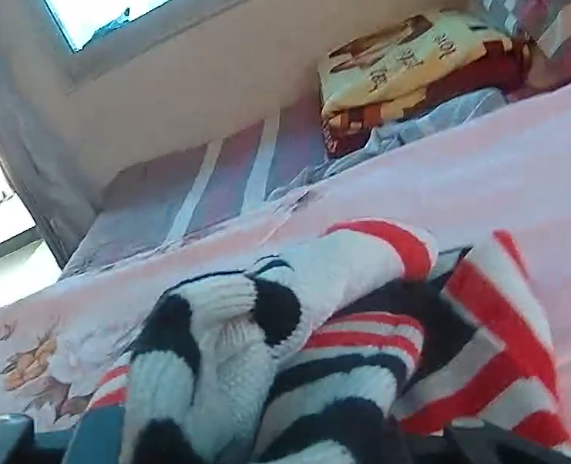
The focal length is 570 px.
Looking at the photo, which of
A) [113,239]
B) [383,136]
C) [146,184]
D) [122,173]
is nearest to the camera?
[383,136]

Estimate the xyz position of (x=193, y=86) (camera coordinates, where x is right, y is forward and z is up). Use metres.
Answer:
(-0.309, 1.912, 0.499)

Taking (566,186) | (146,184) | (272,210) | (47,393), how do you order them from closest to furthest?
1. (566,186)
2. (47,393)
3. (272,210)
4. (146,184)

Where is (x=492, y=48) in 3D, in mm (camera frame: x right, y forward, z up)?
(469, 1191, 410)

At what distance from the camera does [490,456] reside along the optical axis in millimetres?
79

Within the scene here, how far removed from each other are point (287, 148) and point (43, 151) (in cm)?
98.4

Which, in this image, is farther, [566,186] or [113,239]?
[113,239]

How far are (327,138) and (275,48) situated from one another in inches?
24.34

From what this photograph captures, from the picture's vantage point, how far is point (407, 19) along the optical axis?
63.64 inches

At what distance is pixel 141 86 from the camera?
6.318ft

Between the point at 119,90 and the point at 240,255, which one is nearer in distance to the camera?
the point at 240,255

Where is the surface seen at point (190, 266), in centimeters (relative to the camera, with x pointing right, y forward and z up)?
(-8.3, 49.8, -3.0)

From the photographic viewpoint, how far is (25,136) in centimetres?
189.9

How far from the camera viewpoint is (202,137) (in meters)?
1.990

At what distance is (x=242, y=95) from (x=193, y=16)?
31.9cm

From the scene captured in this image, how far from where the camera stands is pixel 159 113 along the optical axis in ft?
6.431

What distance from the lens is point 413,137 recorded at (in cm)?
98.5

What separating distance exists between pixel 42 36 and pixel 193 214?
1.032m

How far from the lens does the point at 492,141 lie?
1.485ft

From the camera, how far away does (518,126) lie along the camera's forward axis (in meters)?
0.454

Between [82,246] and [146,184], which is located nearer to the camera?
[82,246]

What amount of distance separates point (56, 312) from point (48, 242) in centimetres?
166.9

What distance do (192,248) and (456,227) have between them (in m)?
0.248
